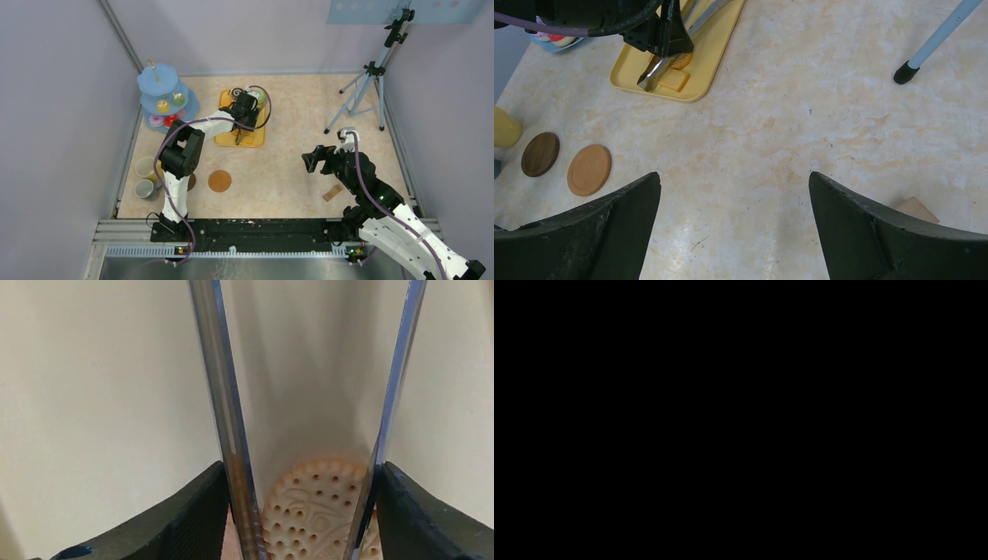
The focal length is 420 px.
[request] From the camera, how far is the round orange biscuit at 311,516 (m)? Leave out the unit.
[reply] 0.152
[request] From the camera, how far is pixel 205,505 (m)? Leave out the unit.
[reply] 0.111
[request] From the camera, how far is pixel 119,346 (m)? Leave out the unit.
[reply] 0.166
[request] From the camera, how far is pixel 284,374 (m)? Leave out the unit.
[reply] 0.155
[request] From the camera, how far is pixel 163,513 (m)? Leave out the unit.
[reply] 0.100
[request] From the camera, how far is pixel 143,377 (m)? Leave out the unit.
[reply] 0.166
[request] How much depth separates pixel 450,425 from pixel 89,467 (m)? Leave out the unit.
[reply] 0.033
